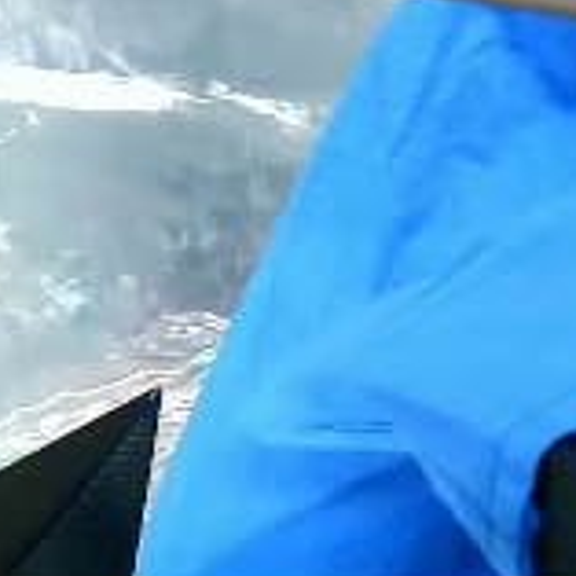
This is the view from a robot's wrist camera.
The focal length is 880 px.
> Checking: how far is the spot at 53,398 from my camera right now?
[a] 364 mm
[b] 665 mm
a
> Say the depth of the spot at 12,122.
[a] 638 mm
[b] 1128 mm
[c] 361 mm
c
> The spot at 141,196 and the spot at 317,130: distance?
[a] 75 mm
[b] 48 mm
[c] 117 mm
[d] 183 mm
a
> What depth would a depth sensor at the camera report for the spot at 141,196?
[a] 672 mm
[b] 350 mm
b
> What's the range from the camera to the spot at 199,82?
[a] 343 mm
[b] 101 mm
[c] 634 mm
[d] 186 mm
a
